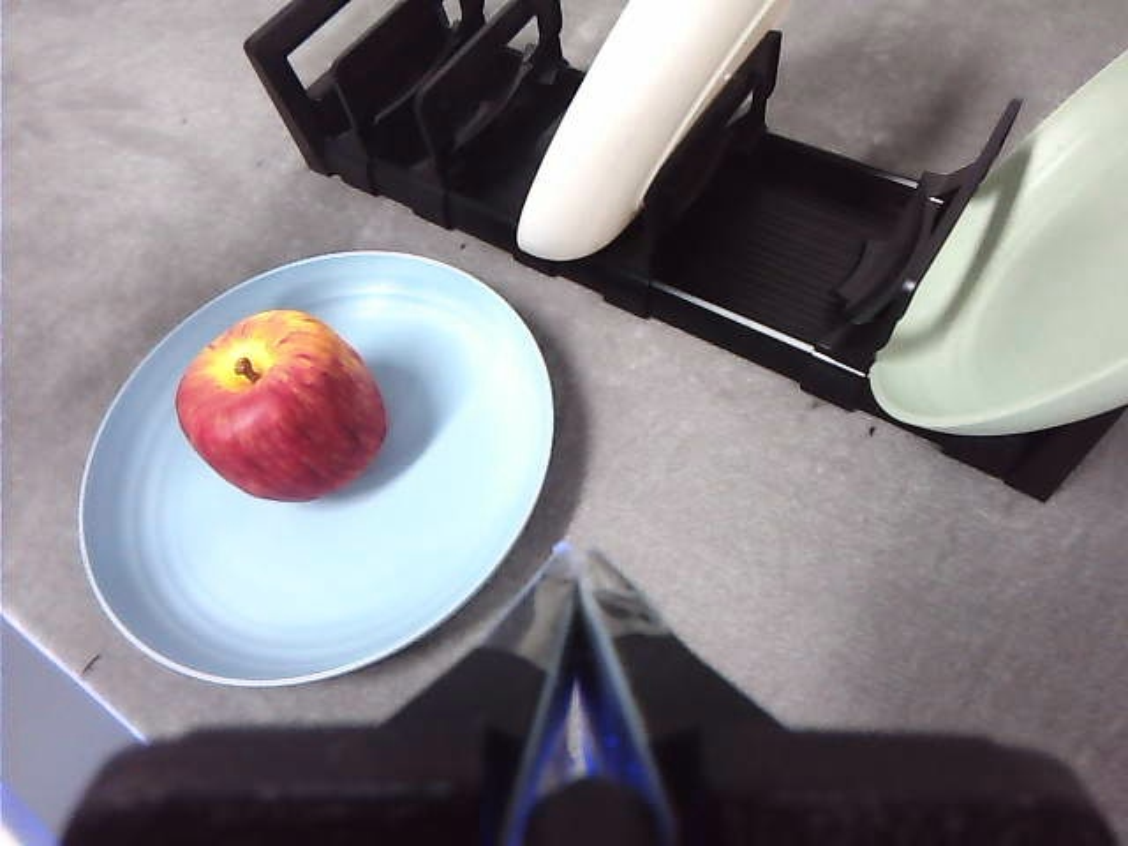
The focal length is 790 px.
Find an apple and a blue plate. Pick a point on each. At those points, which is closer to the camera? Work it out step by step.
Apple: pixel (279, 404), depth ≈ 28.7 cm
Blue plate: pixel (240, 589), depth ≈ 32.2 cm
Comparison: 28.7 < 32.2
Answer: apple
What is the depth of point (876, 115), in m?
0.409
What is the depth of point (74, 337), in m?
0.407
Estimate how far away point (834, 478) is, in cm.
31.7
